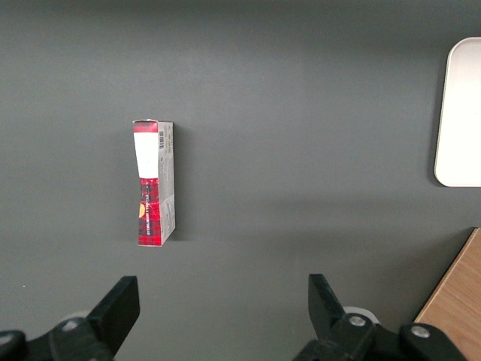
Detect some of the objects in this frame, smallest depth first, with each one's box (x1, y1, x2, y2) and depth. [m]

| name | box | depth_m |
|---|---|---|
| red and white box | [133, 119, 175, 246] | 0.441 |
| white tray | [434, 38, 481, 187] | 0.540 |

